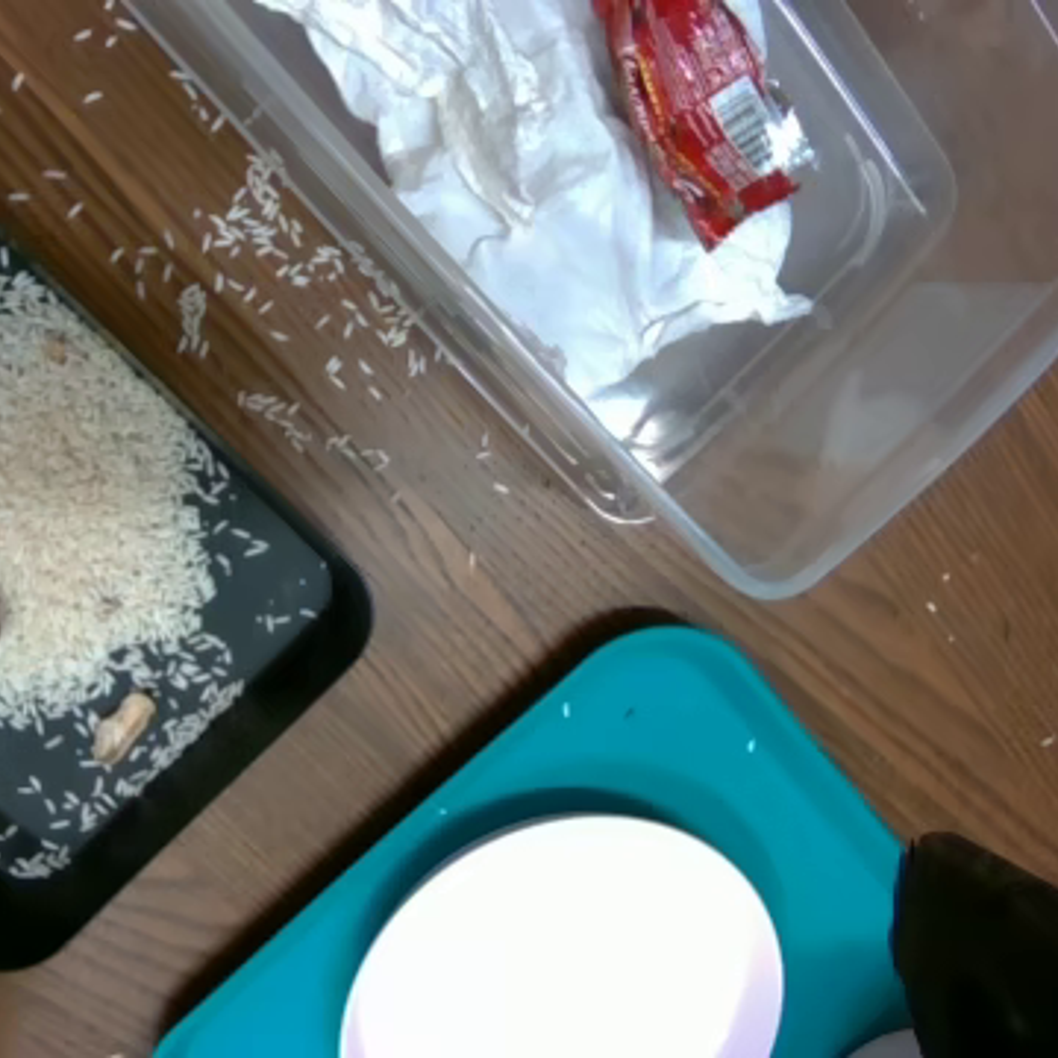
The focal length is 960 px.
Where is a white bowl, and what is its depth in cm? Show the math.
Position in the image: (580, 944)
Endpoints: (380, 937), (774, 937)
Span in the image = 774 - 380 = 394 px
Actual span ~ 16.8 cm
Distance = focal length * actual span / span in the image = 960 * 16.8 / 394 = 40.9 cm
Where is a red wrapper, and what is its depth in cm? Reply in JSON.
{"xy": [718, 127], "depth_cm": 32.3}
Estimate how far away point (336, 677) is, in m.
0.343
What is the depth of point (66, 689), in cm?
33.4
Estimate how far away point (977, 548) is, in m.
0.408
